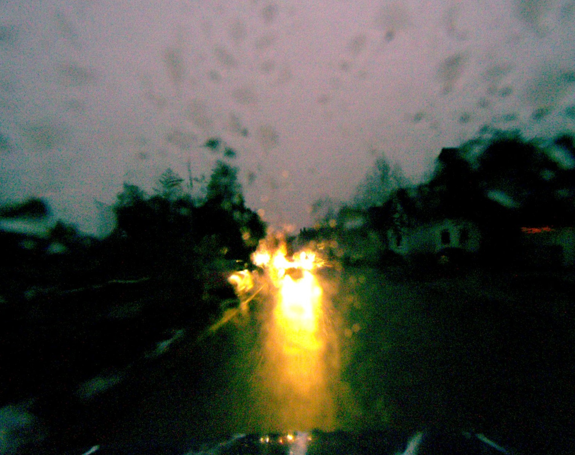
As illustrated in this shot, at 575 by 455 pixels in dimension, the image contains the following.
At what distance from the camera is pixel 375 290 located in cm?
1578

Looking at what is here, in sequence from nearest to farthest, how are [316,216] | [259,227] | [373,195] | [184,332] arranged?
[184,332] → [373,195] → [259,227] → [316,216]

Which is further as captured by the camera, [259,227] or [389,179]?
[259,227]

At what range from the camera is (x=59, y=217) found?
51.1 m

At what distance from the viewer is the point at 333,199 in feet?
215

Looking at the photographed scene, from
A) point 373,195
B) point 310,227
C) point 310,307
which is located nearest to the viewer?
point 310,307

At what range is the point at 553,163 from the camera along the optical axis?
22.0m

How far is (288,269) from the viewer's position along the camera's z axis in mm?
27701

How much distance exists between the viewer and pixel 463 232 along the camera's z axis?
3034cm

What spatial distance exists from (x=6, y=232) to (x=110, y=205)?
64.8ft

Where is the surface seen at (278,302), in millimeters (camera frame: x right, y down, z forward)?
(-292, 2724, 12345)

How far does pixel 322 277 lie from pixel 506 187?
12.8 m

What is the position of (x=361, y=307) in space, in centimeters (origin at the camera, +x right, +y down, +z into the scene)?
(236, 254, 1066)

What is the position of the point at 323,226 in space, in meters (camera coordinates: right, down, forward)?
(8.24, -0.04, 77.13)

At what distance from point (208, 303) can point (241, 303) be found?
3.11m

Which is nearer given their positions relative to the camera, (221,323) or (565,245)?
(221,323)

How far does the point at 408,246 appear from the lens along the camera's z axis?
42.7 m

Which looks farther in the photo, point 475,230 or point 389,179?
point 389,179

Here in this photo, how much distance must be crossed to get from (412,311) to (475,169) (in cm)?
1480

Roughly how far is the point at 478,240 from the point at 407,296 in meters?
17.9

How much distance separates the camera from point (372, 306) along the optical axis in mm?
10872

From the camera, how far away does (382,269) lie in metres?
31.6

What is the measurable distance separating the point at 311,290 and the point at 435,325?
8.73 meters
